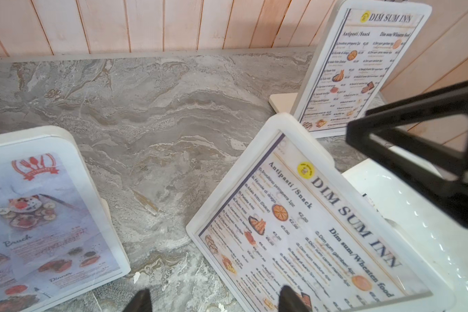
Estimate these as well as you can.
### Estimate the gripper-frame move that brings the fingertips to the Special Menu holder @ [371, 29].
In the end effector's own frame, reaching the Special Menu holder @ [371, 29] takes a move of 0.215 m right, 0.102 m up and 0.296 m forward.

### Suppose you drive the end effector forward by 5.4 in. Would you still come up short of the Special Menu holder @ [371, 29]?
yes

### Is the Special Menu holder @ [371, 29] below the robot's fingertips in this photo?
No.

